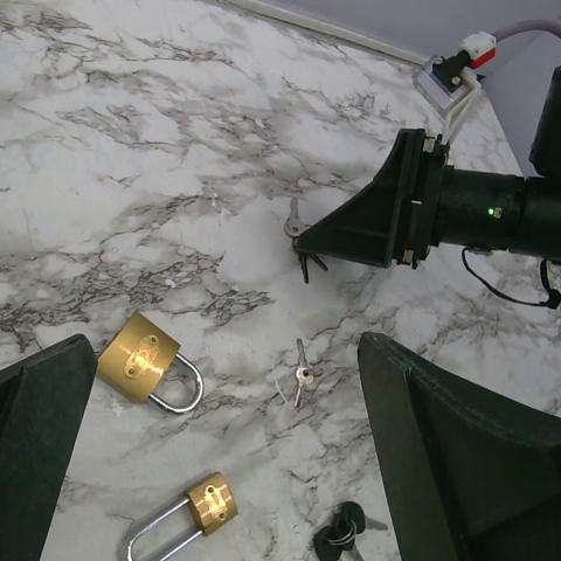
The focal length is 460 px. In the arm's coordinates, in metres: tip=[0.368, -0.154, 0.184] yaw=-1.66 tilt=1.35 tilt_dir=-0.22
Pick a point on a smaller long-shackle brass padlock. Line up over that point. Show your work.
Smaller long-shackle brass padlock: pixel (210, 501)
Spot straight below the gripper: (99, 419)
Gap right in the picture ~ 0.073 m
Gap up in the picture ~ -0.047 m
Picture right, in the arm's axes = (cos(yaw), sin(yaw)) = (cos(-1.66), sin(-1.66)) = (-0.089, -0.996)
Picture up, in the arm's axes = (-sin(yaw), cos(yaw)) = (0.996, -0.089)
Move = gap right * picture right + gap up * picture up = 0.073 * (-0.089, -0.996) + (-0.047) * (0.996, -0.089) = (-0.053, -0.069) m
Target = tip + move = (0.368, -0.154) + (-0.053, -0.069) = (0.315, -0.223) m
Length of the move = sqrt((-0.053)**2 + (-0.069)**2) = 0.087 m
Already lined up (within 0.02 m)? 0.087 >= 0.02, so no
